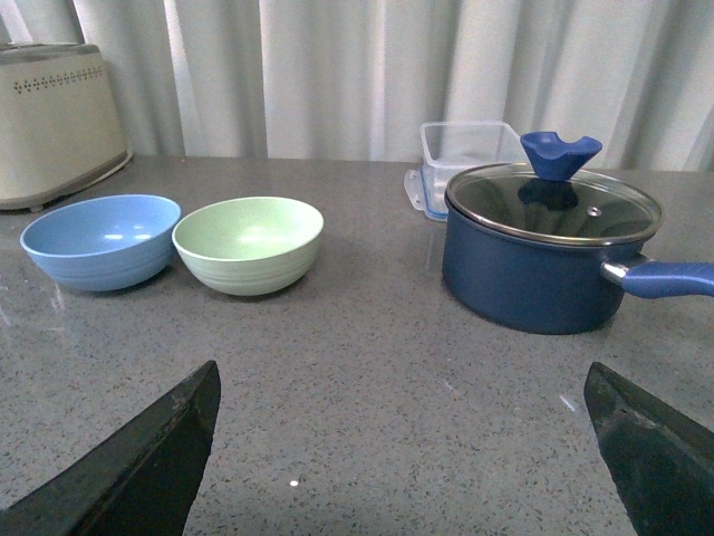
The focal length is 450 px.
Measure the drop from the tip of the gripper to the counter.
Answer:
15.5 centimeters
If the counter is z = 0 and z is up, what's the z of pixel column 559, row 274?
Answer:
5.9 centimeters
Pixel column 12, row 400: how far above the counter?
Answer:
0.0 centimeters
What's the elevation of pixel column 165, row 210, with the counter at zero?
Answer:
4.7 centimeters
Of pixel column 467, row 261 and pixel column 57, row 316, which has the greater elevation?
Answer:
pixel column 467, row 261
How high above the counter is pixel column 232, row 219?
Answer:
4.1 centimeters
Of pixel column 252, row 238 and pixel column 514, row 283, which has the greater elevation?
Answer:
pixel column 514, row 283
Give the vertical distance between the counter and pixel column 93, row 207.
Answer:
5.0 centimeters
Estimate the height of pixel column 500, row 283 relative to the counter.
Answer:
4.1 centimeters
